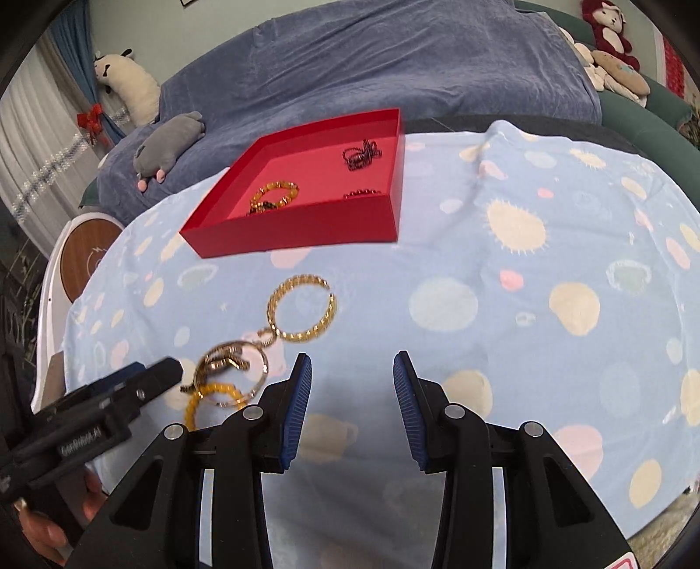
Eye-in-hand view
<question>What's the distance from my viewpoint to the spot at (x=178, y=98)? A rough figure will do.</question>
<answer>About 104 cm</answer>
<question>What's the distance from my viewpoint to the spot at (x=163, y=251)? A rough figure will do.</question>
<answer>About 36 cm</answer>
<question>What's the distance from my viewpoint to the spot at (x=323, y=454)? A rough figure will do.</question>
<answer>About 14 cm</answer>
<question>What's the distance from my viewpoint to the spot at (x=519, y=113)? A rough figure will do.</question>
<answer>About 64 cm</answer>
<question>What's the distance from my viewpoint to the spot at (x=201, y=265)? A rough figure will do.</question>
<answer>About 30 cm</answer>
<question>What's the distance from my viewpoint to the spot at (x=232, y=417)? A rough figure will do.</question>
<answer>About 7 cm</answer>
